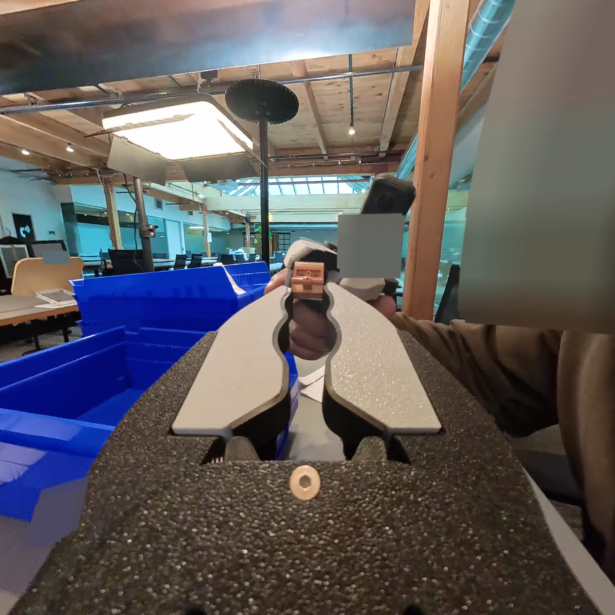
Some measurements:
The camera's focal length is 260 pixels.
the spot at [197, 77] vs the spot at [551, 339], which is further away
The spot at [197, 77].

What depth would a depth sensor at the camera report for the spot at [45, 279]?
151 cm.

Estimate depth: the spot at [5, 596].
19 cm.

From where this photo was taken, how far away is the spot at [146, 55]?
202 cm.

